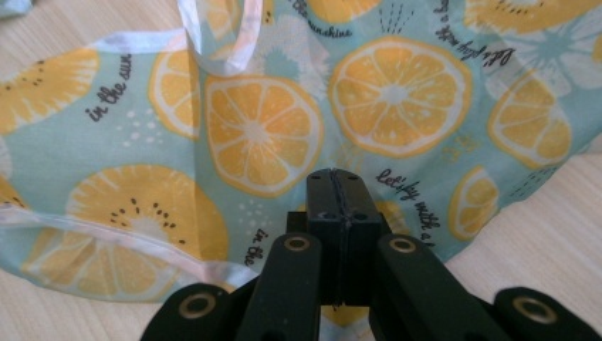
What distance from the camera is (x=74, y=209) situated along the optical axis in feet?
0.374

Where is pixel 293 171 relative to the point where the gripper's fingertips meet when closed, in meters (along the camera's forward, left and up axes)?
(0.009, 0.012, 0.006)

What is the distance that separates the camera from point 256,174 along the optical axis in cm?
12.2

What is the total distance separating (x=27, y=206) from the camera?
11.2 centimetres

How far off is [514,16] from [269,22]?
0.097 metres

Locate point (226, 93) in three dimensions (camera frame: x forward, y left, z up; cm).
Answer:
(12.4, 3.0, 3.1)

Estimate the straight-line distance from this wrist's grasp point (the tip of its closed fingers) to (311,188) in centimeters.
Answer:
2.2

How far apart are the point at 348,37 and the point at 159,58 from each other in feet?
0.254

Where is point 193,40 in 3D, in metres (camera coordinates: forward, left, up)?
(0.125, 0.043, 0.053)

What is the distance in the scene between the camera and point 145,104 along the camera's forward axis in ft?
0.392

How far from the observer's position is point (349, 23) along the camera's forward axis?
12.8cm

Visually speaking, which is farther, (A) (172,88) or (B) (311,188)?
(A) (172,88)

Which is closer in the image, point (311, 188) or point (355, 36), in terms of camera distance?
point (311, 188)

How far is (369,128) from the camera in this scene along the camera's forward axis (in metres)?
0.123

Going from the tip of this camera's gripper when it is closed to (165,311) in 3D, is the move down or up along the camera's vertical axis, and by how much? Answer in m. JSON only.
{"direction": "down", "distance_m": 0.019}

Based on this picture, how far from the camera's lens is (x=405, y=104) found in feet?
0.428

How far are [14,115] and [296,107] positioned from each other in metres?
0.118

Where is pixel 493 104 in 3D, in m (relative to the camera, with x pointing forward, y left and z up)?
(0.120, -0.075, 0.026)

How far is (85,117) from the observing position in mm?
131

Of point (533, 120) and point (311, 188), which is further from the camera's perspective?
point (533, 120)

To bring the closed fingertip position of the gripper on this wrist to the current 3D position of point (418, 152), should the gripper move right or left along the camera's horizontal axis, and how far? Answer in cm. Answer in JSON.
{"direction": "right", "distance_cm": 3.7}

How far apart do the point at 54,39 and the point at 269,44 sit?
0.324 ft

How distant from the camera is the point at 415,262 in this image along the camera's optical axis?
0.064m

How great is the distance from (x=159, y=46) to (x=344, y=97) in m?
0.078

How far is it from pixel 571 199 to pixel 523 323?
0.098m
